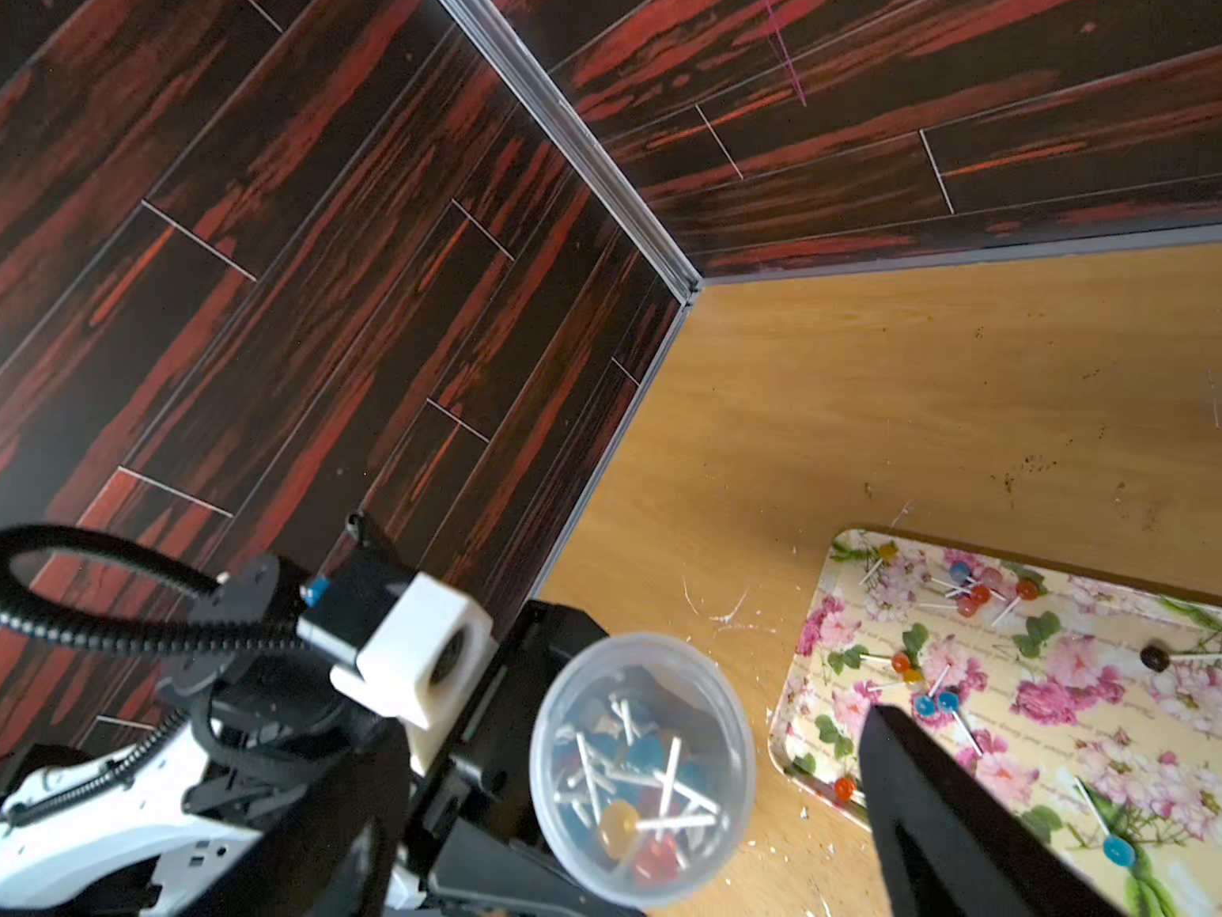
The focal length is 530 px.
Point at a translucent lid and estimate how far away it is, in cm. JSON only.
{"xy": [641, 760], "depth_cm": 13.1}
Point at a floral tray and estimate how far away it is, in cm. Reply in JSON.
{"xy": [1189, 747], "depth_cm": 31.6}
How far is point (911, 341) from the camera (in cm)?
58.4
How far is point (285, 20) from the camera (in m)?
0.579
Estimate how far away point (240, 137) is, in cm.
57.0
